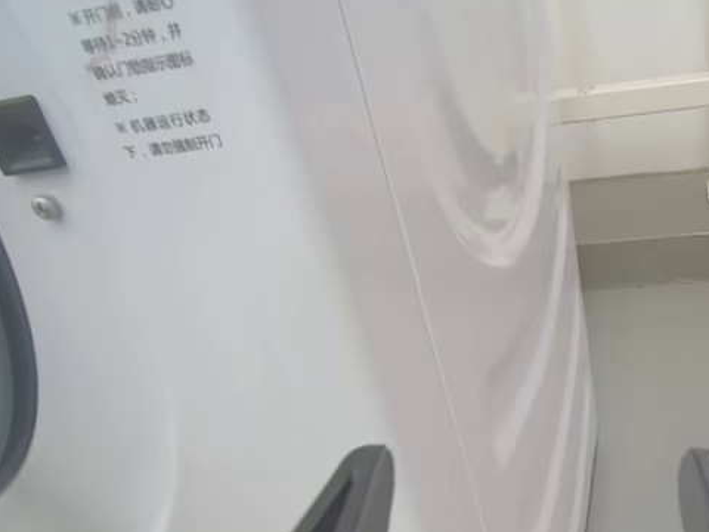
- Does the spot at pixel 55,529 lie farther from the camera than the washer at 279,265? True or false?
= True.
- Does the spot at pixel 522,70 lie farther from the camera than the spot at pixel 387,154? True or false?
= True.
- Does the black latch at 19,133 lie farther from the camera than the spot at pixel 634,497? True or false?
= False.
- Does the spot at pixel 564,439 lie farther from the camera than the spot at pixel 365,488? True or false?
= True.
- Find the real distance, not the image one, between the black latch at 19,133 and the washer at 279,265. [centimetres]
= 9.4
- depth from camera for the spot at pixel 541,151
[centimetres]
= 53.7
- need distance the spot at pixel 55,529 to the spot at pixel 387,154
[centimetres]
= 24.2
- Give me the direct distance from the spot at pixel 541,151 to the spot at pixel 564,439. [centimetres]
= 21.8
